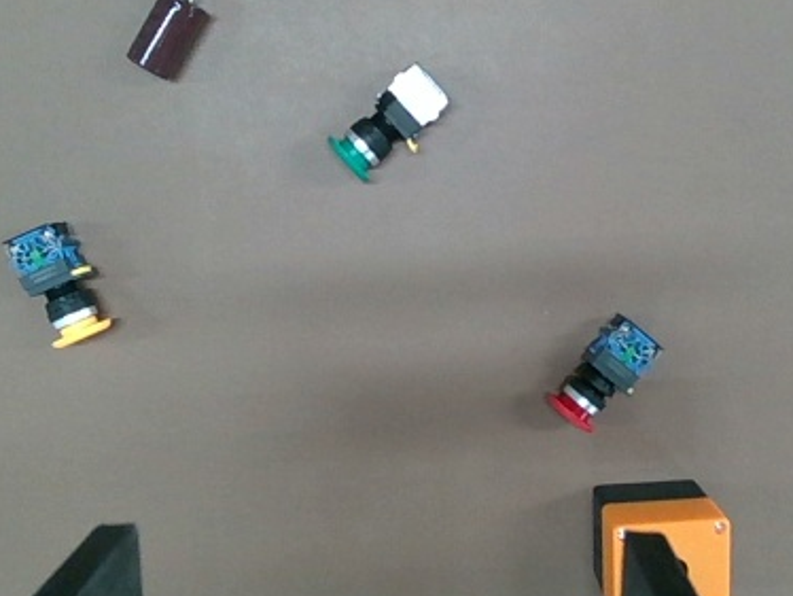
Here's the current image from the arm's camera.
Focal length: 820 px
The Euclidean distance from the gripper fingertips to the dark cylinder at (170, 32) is 43.0 centimetres.
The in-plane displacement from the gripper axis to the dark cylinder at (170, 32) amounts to 15.6 centimetres to the left and 15.4 centimetres up.
